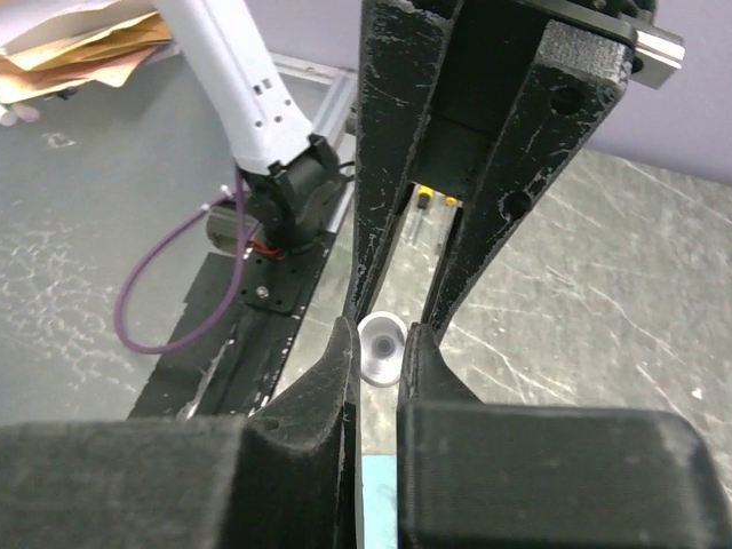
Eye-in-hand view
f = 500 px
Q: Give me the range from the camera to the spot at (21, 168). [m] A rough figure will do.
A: 0.64
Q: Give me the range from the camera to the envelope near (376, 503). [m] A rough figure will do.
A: 0.05
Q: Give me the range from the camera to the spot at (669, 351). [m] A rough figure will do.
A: 0.53
